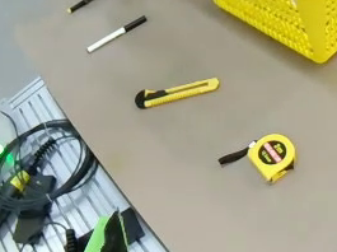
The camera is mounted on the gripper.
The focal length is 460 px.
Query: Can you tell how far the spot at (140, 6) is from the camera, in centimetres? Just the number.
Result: 95.6
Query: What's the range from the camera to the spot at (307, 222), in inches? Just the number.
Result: 21.7
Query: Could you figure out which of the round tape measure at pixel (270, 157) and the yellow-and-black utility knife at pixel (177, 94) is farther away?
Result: yellow-and-black utility knife
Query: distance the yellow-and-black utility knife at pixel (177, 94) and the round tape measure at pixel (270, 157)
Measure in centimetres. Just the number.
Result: 20.7
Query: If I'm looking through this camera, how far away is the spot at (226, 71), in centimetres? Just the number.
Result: 75.3
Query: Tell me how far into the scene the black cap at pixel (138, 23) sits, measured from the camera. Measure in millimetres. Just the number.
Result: 917
